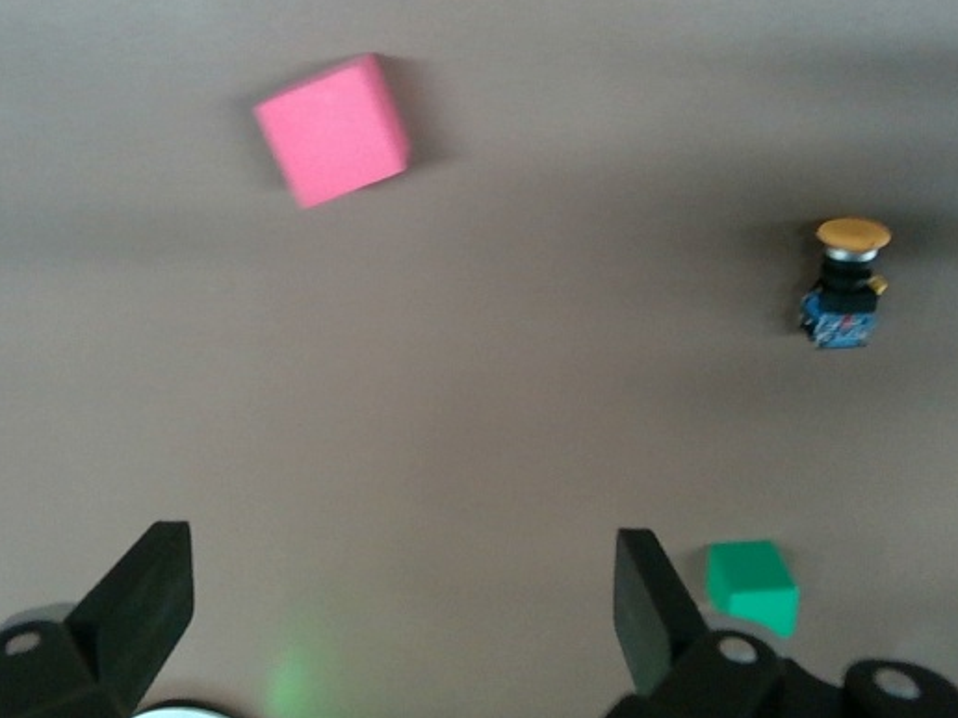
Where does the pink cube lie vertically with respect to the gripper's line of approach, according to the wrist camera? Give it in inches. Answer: Up 5.1 inches
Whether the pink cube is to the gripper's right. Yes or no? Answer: No
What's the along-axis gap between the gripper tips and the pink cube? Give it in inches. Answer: 8.7 inches
